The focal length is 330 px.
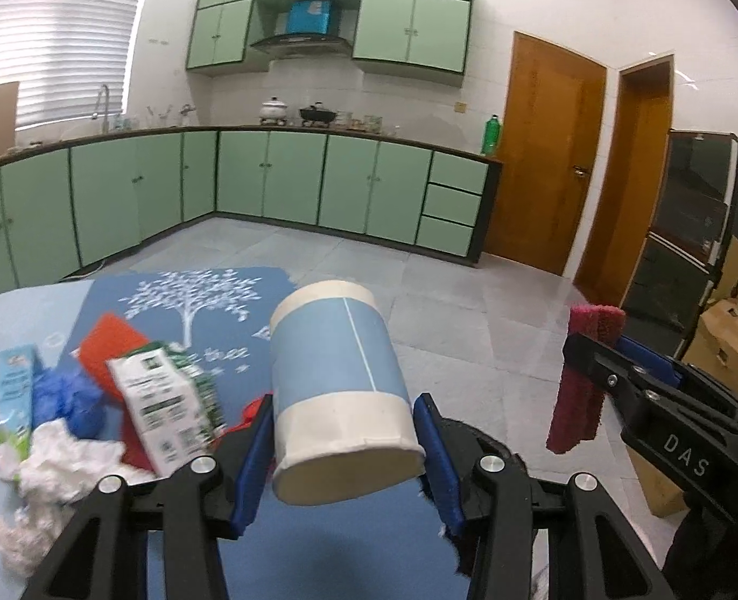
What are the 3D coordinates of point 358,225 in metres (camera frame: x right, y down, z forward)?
(-0.070, -0.533, 2.318)

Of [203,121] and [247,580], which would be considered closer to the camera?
[247,580]

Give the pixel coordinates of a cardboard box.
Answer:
(733, 342)

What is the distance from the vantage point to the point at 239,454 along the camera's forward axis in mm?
76

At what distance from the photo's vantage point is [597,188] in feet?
7.07

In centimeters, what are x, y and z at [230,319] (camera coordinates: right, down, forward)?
(-17.4, 2.3, 38.7)

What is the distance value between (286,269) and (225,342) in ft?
4.78

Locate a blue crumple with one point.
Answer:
(61, 398)

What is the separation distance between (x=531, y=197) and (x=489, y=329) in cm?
153.3

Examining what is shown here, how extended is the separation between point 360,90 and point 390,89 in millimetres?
250

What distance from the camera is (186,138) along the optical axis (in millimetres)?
1870

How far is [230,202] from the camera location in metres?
2.45

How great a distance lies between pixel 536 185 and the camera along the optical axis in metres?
2.35

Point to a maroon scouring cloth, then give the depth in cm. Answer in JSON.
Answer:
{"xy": [576, 412], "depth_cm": 14.3}

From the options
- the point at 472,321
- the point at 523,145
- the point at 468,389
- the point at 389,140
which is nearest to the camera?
the point at 468,389

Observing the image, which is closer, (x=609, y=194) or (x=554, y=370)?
(x=554, y=370)

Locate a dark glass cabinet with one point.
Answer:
(696, 218)

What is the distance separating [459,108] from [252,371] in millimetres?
2652

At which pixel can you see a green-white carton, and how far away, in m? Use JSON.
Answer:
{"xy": [164, 406], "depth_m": 0.194}

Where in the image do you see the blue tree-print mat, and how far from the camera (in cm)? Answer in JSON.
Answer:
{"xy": [207, 298], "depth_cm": 41.8}

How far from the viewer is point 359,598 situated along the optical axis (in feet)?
0.47

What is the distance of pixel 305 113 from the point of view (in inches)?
86.24

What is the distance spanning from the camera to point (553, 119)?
2.08m
